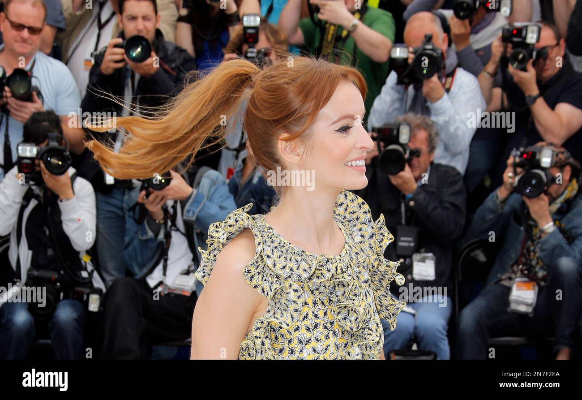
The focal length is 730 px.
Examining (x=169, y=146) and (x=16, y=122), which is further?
(x=16, y=122)

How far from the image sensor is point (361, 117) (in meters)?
2.23

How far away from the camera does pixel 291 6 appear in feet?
15.6

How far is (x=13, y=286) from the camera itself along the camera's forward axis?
4.07 m

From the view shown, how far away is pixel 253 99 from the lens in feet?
7.50

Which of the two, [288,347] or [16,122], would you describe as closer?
[288,347]

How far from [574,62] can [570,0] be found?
37 cm

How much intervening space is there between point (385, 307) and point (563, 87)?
2.46m

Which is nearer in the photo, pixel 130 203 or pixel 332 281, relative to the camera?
pixel 332 281

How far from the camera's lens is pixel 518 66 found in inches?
169

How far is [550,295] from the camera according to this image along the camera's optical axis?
394cm

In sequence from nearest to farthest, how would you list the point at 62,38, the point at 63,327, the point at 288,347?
the point at 288,347
the point at 63,327
the point at 62,38

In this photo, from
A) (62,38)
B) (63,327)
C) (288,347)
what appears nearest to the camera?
(288,347)

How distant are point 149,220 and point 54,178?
22.6 inches

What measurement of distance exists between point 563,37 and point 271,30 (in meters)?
1.79

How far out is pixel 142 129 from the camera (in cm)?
235

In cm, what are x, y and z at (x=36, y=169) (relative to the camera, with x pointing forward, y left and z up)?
(414, 143, 17)

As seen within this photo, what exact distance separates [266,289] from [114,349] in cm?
199

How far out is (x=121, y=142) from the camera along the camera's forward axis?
437 cm

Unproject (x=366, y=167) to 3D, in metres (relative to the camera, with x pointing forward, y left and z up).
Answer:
(4.30, -0.44, 0.19)

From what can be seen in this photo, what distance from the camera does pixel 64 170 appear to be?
13.3ft

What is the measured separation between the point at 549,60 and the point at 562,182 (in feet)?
2.57

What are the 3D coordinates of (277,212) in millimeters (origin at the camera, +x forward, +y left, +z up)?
(2291, 41, -39)
